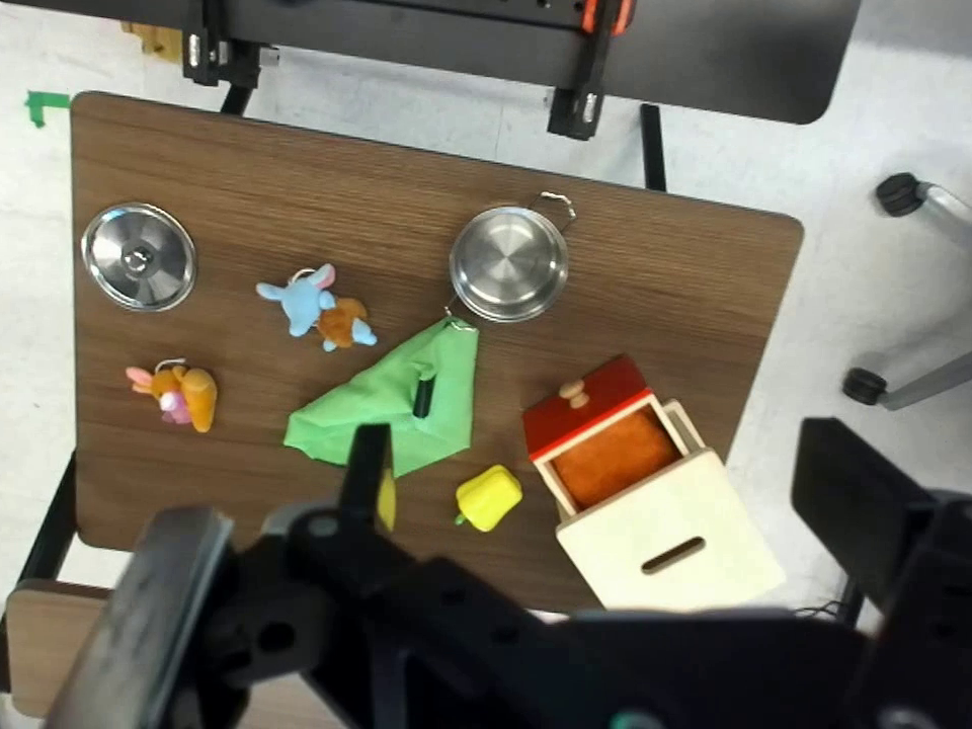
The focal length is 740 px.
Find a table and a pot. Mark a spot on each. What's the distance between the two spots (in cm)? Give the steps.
Table: pixel (654, 295), depth ≈ 66.6 cm
Pot: pixel (508, 264), depth ≈ 65.4 cm
Gap in the image plane ≈ 13.4 cm
Depth gap = 66.6 − 65.4 = 1.2 cm
Distance = √(gap in the image plane² + depth gap²) = √(13.4² + 1.2²) = 13.5 cm
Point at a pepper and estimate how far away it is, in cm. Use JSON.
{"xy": [488, 499], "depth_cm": 71.9}
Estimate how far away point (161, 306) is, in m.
0.670
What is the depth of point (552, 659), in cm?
8.0
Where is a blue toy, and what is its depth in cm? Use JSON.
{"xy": [302, 300], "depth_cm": 64.3}
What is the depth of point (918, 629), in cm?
8.8
